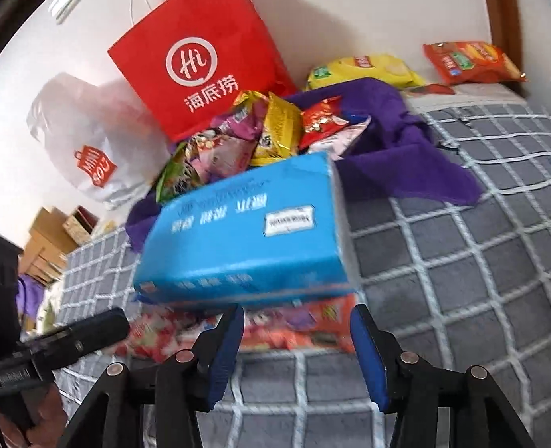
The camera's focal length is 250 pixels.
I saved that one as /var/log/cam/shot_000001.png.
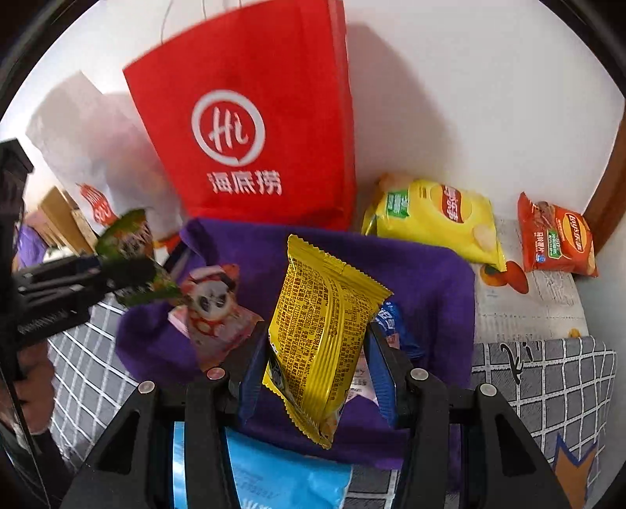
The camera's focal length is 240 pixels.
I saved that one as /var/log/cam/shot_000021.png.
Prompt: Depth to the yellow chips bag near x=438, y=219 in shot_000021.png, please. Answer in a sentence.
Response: It's about 25.1 centimeters away.

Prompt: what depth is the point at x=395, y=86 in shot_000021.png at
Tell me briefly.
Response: Depth: 21.4 centimeters.

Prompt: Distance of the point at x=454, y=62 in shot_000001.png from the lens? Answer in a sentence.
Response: I'd estimate 26.0 centimeters.

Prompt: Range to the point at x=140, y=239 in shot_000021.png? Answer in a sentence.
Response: Its depth is about 13.9 centimeters.

